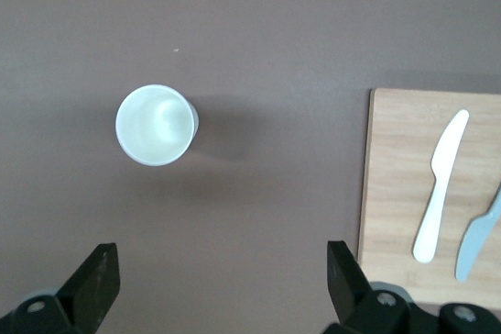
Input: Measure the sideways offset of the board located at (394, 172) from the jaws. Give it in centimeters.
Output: 17.8 cm to the right
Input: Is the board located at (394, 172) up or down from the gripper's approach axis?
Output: down
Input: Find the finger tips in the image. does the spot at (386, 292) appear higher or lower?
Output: lower
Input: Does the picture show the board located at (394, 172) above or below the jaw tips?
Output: above
